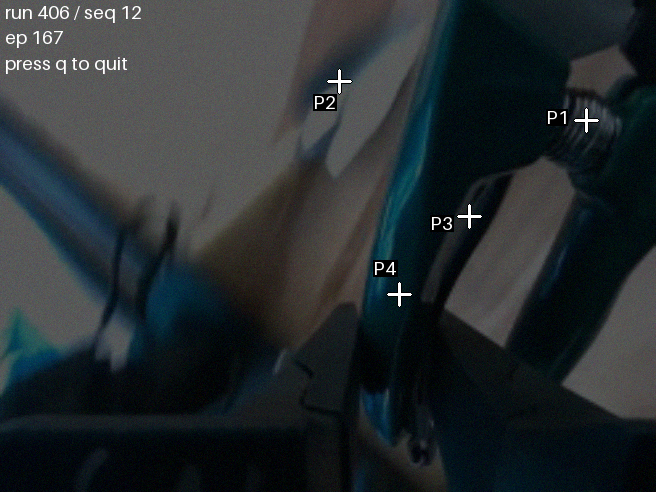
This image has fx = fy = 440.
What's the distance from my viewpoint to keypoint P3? Relative to the camera, keypoint P3 sits at a depth of 74 mm.
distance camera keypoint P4 Relative to the camera, keypoint P4 sits at a depth of 78 mm.
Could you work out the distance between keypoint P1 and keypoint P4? The actual distance between keypoint P1 and keypoint P4 is close to 41 mm.
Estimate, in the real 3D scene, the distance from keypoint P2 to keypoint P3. As the crow flies, keypoint P2 to keypoint P3 is 165 mm.
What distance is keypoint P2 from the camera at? The distance between the lens and keypoint P2 is 219 mm.
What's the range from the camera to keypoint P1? The estimated depth of keypoint P1 from the camera is 67 mm.
